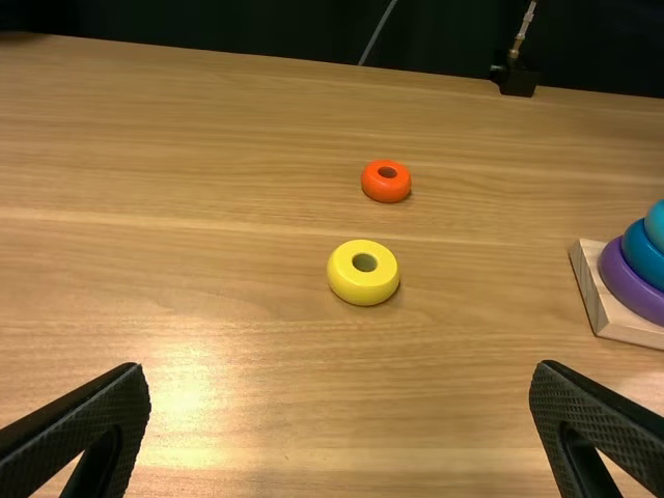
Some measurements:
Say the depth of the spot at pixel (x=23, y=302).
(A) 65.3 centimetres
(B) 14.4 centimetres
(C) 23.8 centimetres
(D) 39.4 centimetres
C
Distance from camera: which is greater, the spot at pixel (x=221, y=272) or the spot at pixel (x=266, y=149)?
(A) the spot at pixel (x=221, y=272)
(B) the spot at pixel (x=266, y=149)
B
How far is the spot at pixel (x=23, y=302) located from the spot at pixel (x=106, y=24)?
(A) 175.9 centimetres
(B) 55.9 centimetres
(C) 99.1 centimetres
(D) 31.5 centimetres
B
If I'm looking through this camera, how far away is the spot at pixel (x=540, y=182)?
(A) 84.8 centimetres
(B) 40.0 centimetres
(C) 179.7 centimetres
B
